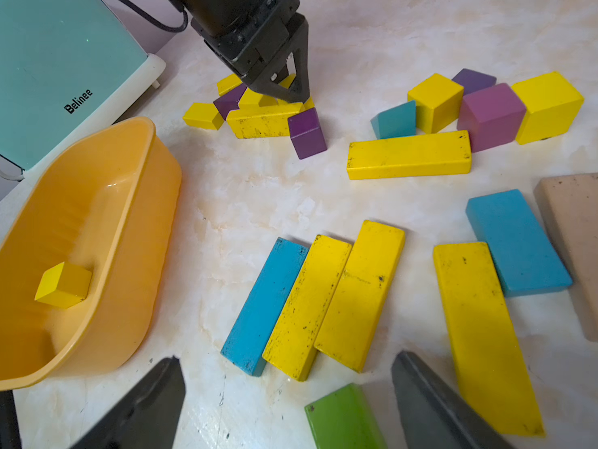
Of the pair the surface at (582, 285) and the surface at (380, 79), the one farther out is the surface at (380, 79).
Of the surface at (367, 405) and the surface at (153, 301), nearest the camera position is the surface at (367, 405).
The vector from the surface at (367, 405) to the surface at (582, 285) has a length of 126 mm.
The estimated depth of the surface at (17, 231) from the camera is 267 mm.
